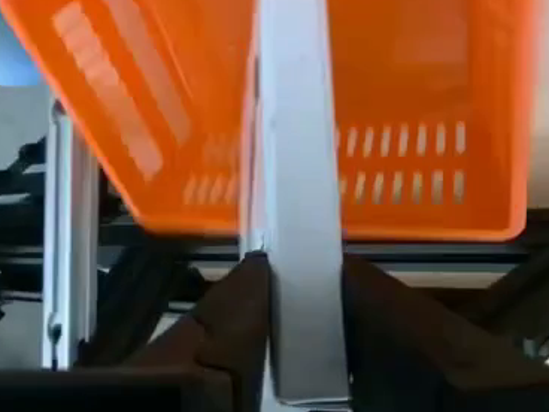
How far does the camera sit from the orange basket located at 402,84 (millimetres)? Roughly 188 millimetres.
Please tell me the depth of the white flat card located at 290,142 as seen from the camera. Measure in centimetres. The white flat card located at 290,142 sits about 10.5 centimetres away.
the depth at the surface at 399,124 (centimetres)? That's 19.9 centimetres.
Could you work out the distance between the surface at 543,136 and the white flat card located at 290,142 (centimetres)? roughly 12.3 centimetres
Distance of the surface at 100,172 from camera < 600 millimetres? Yep
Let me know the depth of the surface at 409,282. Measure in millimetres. 256 millimetres from the camera.
